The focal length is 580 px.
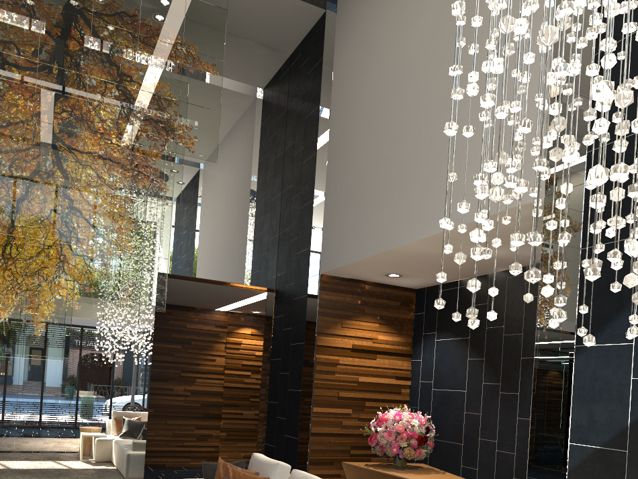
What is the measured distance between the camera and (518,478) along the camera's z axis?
196 inches

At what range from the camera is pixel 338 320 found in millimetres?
6547

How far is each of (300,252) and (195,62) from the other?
2.31 meters

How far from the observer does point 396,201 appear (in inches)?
211

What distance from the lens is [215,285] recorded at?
25.8 feet

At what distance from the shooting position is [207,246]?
750 cm

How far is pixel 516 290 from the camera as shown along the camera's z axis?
5568mm

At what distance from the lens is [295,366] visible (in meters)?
6.77

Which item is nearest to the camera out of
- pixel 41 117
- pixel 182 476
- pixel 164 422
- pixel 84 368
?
pixel 41 117

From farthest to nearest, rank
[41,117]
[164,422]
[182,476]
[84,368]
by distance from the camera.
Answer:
[164,422]
[182,476]
[84,368]
[41,117]

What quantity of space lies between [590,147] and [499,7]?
6.12 ft

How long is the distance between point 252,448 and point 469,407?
5532mm

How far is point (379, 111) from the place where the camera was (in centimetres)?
596

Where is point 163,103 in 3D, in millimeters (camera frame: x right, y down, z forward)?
(-1638, -1378, 6661)

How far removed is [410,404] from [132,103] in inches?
176

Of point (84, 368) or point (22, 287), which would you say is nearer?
point (22, 287)

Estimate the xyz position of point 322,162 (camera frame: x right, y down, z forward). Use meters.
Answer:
(0.04, -0.84, 7.02)

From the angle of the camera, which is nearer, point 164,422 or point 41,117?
point 41,117

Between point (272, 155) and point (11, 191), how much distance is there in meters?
3.34

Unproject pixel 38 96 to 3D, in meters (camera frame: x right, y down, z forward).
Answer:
(-2.70, -1.33, 6.12)

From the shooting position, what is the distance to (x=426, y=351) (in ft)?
21.8

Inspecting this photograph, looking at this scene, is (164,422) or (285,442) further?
(164,422)

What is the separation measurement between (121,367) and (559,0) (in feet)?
18.1
